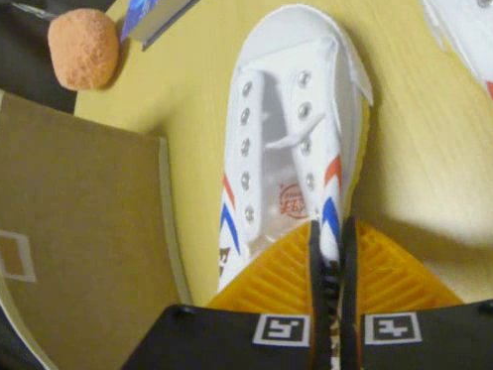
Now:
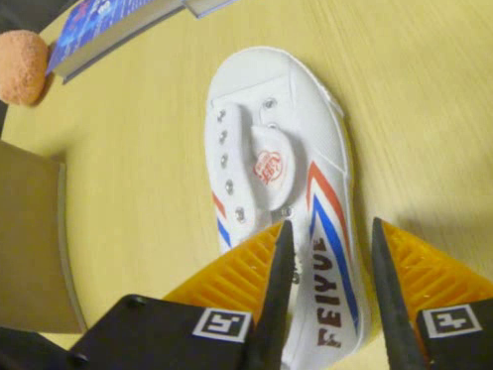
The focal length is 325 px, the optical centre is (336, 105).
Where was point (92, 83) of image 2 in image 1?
[186, 35]
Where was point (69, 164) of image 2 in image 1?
[172, 136]
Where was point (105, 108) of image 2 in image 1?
[214, 52]
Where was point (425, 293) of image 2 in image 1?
on the gripper
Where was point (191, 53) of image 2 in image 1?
out of view
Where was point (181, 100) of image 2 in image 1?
[341, 9]
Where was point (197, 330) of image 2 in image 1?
on the gripper
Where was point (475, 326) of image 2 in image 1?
on the gripper
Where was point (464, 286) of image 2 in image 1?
on the gripper
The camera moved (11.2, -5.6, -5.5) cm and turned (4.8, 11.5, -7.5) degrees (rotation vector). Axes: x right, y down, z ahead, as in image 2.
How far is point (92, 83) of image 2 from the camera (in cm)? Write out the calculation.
In image 1: (186, 35)
Lens distortion: too large to triangulate
Depth ≈ 34.6 cm
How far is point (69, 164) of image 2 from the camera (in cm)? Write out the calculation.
In image 1: (172, 136)
Lens distortion: too large to triangulate
Depth ≈ 30.0 cm
